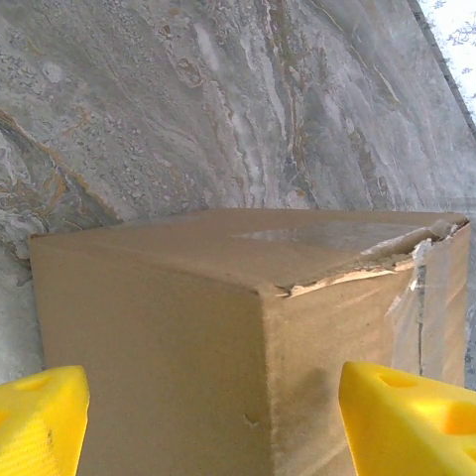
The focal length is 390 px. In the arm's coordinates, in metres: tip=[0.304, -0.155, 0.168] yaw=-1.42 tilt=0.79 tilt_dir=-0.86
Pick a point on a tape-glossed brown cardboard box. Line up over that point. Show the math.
Tape-glossed brown cardboard box: at (213, 324)
Where the gripper would land: (136, 347)
Offset right in the image ≈ 0.003 m
Offset up in the image ≈ 0.014 m
Image right, in the arm's axes = (cos(yaw), sin(yaw)) = (cos(-1.42), sin(-1.42)) = (0.150, -0.989)
Image up, in the arm's axes = (-sin(yaw), cos(yaw)) = (0.989, 0.150)
Move = offset right * image right + offset up * image up = 0.003 * (0.150, -0.989) + 0.014 * (0.989, 0.150) = (0.014, -0.001) m
Goal = tip + move = (0.304, -0.155) + (0.014, -0.001) = (0.318, -0.156) m
Length of the move = sqrt(0.014^2 + (-0.001)^2) = 0.014 m
Already lined up (within 0.02 m)? 0.014 < 0.02, so yes
